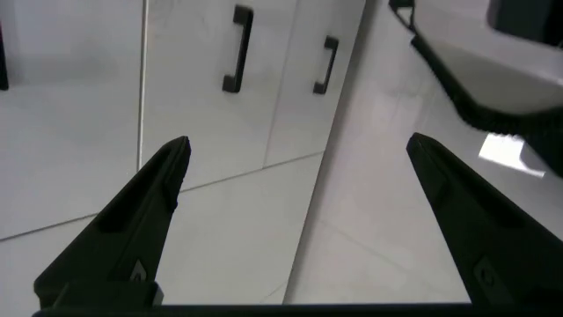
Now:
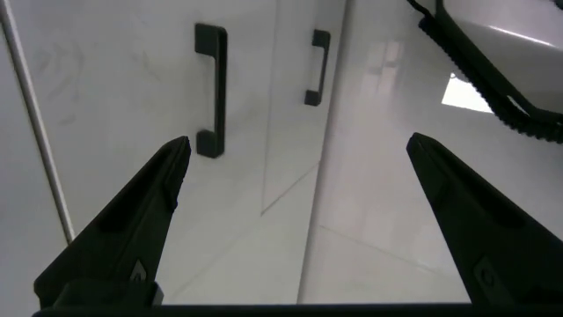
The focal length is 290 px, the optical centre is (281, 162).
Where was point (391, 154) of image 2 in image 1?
[390, 161]
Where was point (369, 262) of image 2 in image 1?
[361, 264]
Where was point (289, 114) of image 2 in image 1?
[297, 92]
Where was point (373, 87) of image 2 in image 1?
[381, 101]
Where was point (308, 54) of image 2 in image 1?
[320, 53]
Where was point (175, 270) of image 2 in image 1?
[190, 172]
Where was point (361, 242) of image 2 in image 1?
[356, 243]
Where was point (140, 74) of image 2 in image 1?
[197, 24]
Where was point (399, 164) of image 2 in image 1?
[397, 171]
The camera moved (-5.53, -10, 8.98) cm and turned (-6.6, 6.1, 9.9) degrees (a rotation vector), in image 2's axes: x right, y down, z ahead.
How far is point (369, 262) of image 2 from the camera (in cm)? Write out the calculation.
In image 1: (361, 264)
Lens distortion: small
Without the rotation = (361, 264) rotated by (6.6, -6.1, -9.9) degrees = (339, 214)
Parallax in y = 214 - 262 = -48 px
Pixels from centre = 214 - 162 = 52 px
Depth = (focal length · move down - pixels from centre · move ahead) / parallax = (290 · (-10) - 52 · 8.98) / (-48) = (-2900 - 466.96) / (-48) = -3366.96 / (-48) = 70.1 cm
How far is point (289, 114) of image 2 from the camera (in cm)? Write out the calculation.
In image 1: (297, 92)
Lens distortion: small
Without the rotation = (297, 92) rotated by (6.6, -6.1, -9.9) degrees = (251, 56)
Parallax in y = 56 - 114 = -58 px
Pixels from centre = 56 - 162 = -106 px
Depth = (focal length · move down - pixels from centre · move ahead) / parallax = (290 · (-10) - (-106) · 8.98) / (-58) = (-2900 - (-951.88)) / (-58) = -1948.12 / (-58) = 33.6 cm
